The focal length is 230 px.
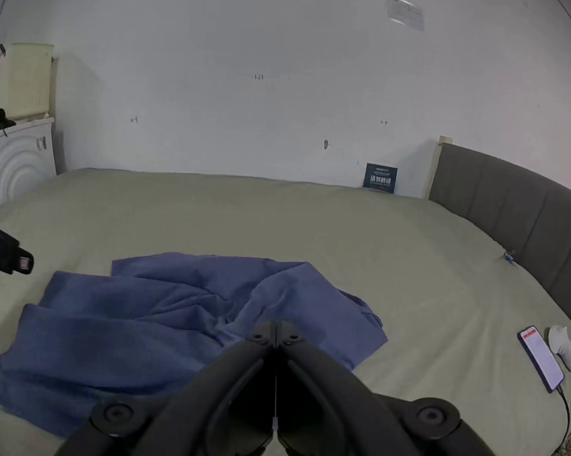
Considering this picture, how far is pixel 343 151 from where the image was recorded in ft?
3.310

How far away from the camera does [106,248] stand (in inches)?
15.14

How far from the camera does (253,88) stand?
0.876 m

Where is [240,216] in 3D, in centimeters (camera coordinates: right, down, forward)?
(-12.2, -3.2, 60.3)

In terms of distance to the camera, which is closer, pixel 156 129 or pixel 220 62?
pixel 220 62

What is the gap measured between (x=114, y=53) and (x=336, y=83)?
1.168 metres

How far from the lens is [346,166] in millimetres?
1040

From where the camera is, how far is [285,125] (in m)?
0.954

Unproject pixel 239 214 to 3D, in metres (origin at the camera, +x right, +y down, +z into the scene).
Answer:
(-0.124, -0.036, 0.609)

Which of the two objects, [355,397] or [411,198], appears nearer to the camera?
[355,397]

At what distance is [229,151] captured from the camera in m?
0.997

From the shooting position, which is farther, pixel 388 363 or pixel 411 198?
pixel 411 198

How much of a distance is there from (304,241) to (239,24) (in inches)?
39.30

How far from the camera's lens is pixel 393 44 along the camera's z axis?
76.5 centimetres

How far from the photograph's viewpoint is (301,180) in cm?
106.9

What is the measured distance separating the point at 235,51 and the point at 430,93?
0.963m

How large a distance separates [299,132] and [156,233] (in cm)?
76.4

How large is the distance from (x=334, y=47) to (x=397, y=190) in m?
0.775

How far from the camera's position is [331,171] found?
1.050m

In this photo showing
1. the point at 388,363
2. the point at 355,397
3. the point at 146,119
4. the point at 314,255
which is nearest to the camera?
the point at 355,397

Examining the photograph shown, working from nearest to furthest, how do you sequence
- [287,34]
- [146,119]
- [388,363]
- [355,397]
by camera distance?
[355,397] < [388,363] < [287,34] < [146,119]

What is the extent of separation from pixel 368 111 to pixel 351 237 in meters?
0.710

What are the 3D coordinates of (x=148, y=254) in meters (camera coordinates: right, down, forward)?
(-0.270, 0.054, 0.396)
